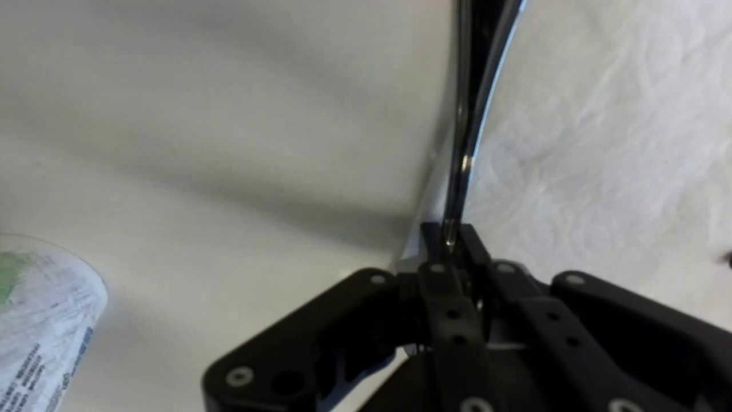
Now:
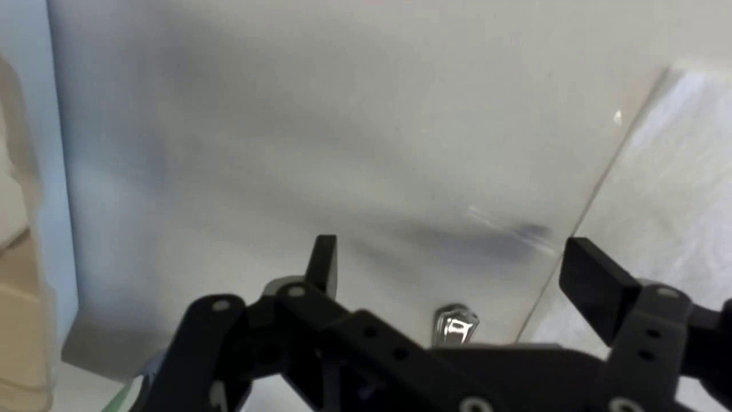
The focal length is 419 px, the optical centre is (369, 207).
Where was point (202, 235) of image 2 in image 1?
out of view
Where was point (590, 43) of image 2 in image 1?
out of view
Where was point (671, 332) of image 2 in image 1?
on the gripper
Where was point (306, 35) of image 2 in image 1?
out of view
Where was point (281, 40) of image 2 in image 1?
out of view
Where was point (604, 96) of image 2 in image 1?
out of view
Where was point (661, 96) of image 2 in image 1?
out of view
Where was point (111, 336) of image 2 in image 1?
out of view
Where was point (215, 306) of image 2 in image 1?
on the gripper
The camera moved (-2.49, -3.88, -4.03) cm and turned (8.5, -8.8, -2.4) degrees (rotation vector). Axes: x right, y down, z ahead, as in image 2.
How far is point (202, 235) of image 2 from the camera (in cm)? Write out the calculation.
In image 1: out of view, so can't triangulate
Depth by eye ≈ 20.3 cm
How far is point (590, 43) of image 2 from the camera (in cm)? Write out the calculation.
In image 1: out of view, so can't triangulate
Depth by eye ≈ 13.6 cm
